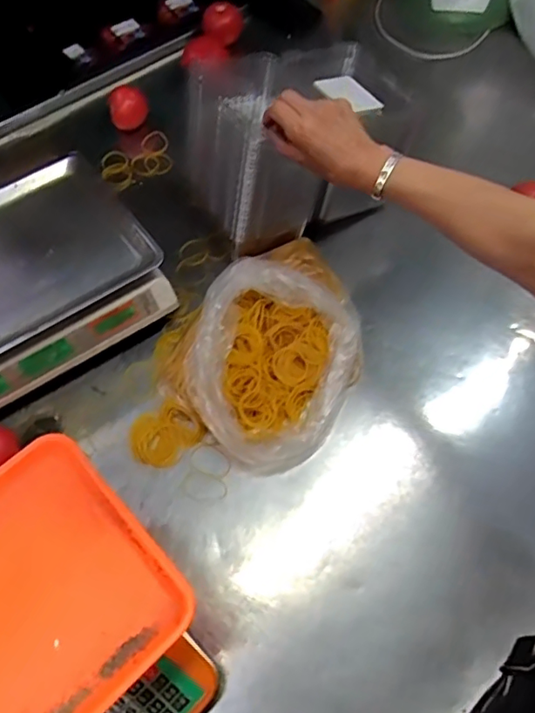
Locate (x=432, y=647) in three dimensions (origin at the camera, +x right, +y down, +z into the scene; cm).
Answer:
(16.8, 29.5, 56.6)

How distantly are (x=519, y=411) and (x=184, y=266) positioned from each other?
501 millimetres

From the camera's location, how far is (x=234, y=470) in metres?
0.663

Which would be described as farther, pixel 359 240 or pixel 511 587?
pixel 359 240

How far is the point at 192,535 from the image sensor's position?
0.630 m

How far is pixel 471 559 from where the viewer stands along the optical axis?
59.9cm

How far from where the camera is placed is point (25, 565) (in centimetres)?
50.5

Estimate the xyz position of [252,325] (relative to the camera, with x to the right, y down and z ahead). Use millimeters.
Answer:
(-20, -40, 715)

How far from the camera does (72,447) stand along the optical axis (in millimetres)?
545

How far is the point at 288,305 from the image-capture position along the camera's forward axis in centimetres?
71.9

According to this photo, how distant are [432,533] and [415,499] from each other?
0.135ft

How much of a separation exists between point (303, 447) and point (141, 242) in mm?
321

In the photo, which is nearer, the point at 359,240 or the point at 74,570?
the point at 74,570

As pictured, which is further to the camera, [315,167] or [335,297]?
[335,297]

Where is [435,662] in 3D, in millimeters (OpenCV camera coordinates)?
(168, 307, 560)

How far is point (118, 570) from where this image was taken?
0.500m

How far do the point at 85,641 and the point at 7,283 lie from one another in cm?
44.2

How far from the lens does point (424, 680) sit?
552 millimetres

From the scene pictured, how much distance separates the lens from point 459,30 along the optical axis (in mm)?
1030

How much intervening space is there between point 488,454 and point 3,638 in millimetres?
540

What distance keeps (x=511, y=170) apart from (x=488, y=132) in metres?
0.114

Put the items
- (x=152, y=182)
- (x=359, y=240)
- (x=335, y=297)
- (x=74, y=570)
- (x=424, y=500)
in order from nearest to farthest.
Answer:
(x=74, y=570)
(x=424, y=500)
(x=335, y=297)
(x=359, y=240)
(x=152, y=182)

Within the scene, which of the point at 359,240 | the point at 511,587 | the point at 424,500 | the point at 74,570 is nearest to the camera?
the point at 74,570
